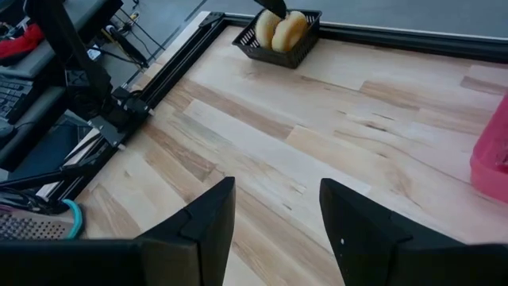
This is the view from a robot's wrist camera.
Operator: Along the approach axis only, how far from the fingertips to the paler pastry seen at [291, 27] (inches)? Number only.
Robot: 16.4
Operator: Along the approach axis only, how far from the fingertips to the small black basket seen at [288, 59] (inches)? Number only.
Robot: 16.1
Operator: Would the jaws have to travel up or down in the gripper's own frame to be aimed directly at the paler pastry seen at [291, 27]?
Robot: up
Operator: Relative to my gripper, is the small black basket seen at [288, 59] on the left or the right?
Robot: right
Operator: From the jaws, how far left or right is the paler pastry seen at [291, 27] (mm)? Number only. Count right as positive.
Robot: 56
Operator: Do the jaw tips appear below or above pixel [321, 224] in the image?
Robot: above
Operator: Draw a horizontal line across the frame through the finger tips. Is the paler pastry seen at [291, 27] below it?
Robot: no
